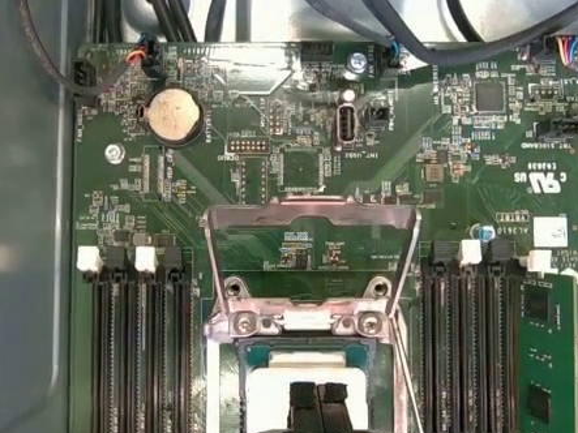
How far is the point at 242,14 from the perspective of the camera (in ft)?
0.711

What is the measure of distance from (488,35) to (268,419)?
17.7cm

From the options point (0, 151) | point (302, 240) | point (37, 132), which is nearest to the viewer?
point (0, 151)

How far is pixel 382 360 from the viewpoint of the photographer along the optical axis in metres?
0.195

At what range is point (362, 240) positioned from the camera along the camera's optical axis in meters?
0.198

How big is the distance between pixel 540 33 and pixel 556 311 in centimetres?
10.2

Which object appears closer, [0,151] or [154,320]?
[0,151]

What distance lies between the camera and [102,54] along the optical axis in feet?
0.660

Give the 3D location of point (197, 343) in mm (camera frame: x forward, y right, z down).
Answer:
(196, -34, 48)

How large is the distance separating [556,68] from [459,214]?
0.070 metres

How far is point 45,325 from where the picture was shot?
184 mm

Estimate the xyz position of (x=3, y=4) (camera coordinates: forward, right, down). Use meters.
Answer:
(0.153, -0.086, -0.064)

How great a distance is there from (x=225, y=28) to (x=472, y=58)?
0.101 meters

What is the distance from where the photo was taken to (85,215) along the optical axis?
0.653ft

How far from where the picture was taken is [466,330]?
0.639 feet

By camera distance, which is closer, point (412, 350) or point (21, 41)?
point (21, 41)

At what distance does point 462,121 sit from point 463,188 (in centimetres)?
2.6

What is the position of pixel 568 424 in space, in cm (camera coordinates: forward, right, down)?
(16.6, 8.9, 6.7)

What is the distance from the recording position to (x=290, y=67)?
0.660ft

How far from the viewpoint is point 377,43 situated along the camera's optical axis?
0.661 feet

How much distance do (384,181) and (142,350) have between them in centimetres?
11.2

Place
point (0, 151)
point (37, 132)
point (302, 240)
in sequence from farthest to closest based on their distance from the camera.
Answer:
point (302, 240) → point (37, 132) → point (0, 151)
